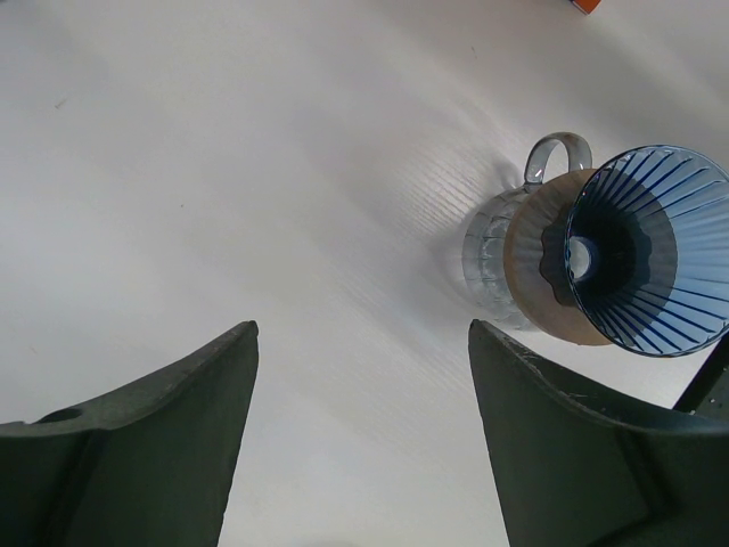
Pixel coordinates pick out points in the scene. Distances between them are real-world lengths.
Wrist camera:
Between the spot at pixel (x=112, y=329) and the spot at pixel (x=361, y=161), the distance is 223 mm.
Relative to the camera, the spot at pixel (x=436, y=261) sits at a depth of 347 mm.
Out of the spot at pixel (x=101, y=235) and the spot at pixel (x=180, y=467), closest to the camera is the spot at pixel (x=180, y=467).
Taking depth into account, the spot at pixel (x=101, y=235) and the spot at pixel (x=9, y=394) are 130 mm apart.
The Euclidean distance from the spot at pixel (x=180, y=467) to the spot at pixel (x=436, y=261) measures 279 mm.
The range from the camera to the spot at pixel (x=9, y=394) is 315 mm.
